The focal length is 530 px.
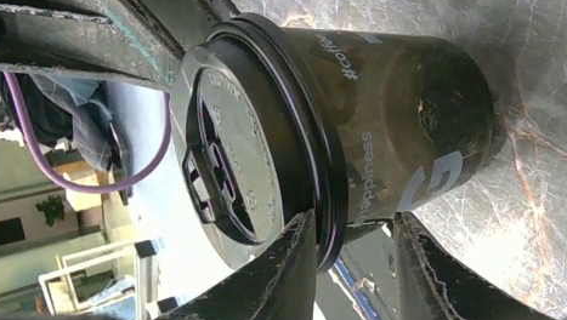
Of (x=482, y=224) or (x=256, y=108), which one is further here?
(x=482, y=224)

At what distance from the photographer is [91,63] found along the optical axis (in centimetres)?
20.4

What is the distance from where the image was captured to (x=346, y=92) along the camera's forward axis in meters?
0.154

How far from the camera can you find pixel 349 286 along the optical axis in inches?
12.96

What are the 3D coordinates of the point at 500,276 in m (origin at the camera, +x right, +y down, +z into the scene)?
(0.094, 0.051, 0.216)

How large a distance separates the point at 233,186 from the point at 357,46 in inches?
2.37

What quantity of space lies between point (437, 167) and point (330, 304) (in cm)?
20.3

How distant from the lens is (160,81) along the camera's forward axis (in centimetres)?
20.0

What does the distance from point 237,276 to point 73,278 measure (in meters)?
4.859

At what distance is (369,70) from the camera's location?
163mm

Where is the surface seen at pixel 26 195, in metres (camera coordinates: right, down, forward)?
(-2.465, 0.350, 5.501)

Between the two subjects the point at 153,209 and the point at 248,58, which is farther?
the point at 153,209

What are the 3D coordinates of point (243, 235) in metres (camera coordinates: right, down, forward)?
(-0.013, 0.025, 0.179)

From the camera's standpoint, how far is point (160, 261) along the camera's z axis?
82.0 cm

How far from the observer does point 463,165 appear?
0.626 ft

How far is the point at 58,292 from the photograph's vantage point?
4504mm

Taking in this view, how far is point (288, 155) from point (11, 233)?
5913mm

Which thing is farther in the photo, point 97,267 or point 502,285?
point 97,267

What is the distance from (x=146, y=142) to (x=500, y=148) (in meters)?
0.593

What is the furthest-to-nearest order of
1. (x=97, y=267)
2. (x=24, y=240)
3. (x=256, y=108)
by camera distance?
(x=24, y=240) > (x=97, y=267) > (x=256, y=108)

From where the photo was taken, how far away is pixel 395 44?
0.580 feet

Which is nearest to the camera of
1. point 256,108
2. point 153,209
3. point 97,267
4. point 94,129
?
point 256,108

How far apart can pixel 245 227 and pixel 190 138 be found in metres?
0.039
